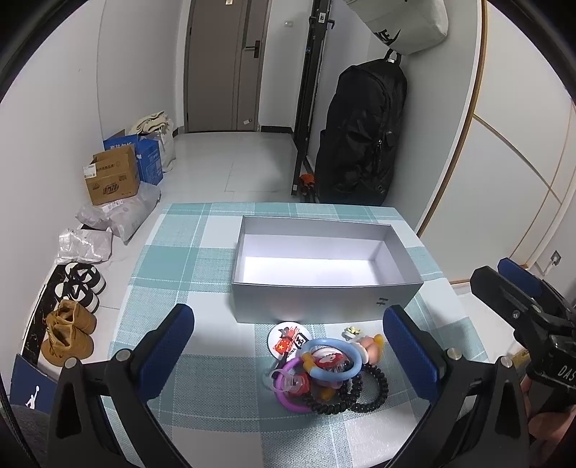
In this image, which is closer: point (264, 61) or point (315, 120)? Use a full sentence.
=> Of the two, point (264, 61) and point (315, 120), the one nearest the camera is point (315, 120).
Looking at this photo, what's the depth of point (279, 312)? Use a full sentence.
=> The image puts point (279, 312) at a depth of 199 mm.
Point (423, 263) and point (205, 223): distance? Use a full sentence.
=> The distance from point (423, 263) to point (205, 223) is 344 mm.
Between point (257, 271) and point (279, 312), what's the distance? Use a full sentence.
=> The straight-line distance between point (257, 271) and point (279, 312) is 77 mm.
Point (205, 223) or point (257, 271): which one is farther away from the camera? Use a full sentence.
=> Between point (205, 223) and point (257, 271), the greater distance from the camera belongs to point (205, 223).
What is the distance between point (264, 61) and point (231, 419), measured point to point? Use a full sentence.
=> The distance from point (264, 61) to point (231, 419) is 2588 mm.
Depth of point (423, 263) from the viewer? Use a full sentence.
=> The distance between the lens and point (423, 263) is 303 mm.
